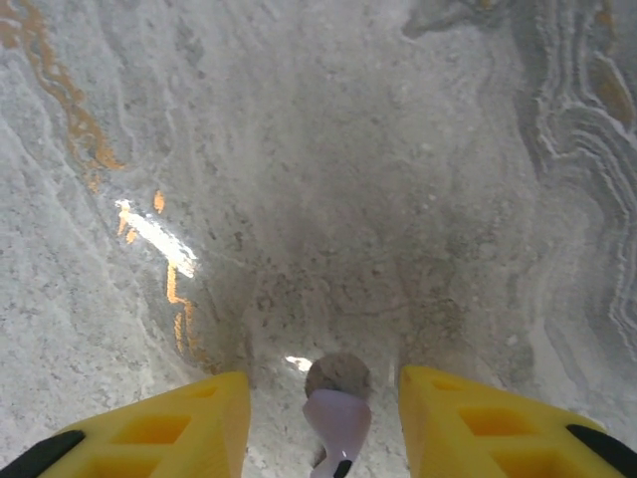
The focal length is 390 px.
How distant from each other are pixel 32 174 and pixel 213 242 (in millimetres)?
42

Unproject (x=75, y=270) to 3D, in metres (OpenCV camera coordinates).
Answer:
(-0.057, 0.007, 0.091)

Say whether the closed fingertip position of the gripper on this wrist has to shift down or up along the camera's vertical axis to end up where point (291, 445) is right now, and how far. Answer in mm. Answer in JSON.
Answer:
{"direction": "down", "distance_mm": 20}

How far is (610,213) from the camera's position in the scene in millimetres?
84

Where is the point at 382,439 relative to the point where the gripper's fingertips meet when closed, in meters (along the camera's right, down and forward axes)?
(0.016, 0.018, 0.009)

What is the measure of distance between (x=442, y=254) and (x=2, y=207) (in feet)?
0.326

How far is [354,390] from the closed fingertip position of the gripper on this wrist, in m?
0.010

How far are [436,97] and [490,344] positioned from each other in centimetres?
5.9

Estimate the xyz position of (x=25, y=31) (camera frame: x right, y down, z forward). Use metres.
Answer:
(-0.058, -0.041, 0.076)

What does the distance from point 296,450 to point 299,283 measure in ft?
0.160

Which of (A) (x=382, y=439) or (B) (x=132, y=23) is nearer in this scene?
(B) (x=132, y=23)

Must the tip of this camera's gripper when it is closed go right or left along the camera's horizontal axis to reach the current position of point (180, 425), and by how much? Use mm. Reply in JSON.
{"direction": "left", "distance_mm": 27}

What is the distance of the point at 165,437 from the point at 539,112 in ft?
0.318

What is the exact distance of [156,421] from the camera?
0.233ft

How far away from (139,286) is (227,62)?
54mm

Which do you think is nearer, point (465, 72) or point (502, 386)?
point (465, 72)

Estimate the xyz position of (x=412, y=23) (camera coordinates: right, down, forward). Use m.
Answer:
(0.018, -0.041, 0.074)

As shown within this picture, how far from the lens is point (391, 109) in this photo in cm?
7.9

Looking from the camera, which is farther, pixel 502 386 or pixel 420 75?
pixel 502 386

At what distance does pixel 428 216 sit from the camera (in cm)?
8.5

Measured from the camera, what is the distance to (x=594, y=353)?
9.3 cm

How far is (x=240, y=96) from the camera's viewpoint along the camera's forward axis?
7.9cm

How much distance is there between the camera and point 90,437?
2.45 inches

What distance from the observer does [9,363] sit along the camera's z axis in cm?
9.8

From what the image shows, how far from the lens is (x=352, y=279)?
8.9 centimetres
